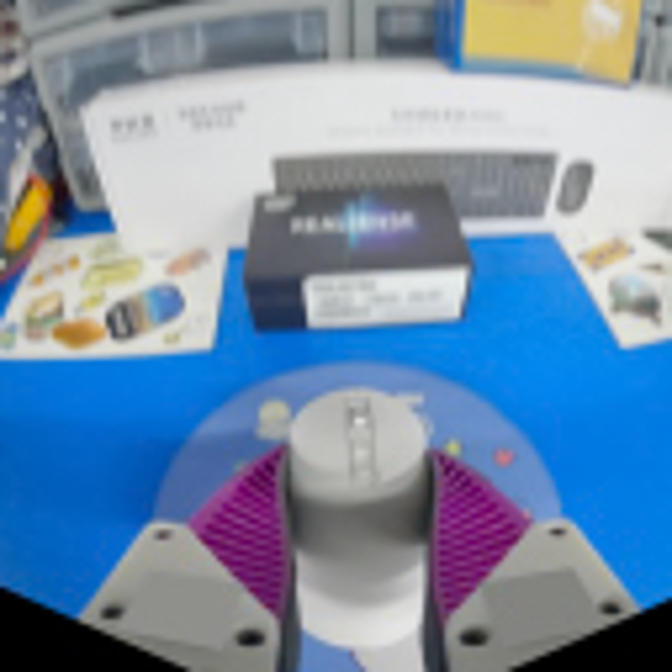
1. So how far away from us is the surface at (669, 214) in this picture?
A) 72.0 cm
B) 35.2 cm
B) 35.2 cm
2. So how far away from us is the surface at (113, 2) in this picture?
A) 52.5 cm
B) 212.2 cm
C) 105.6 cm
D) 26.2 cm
D) 26.2 cm
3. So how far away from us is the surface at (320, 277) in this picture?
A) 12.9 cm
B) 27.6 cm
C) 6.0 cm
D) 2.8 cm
B) 27.6 cm
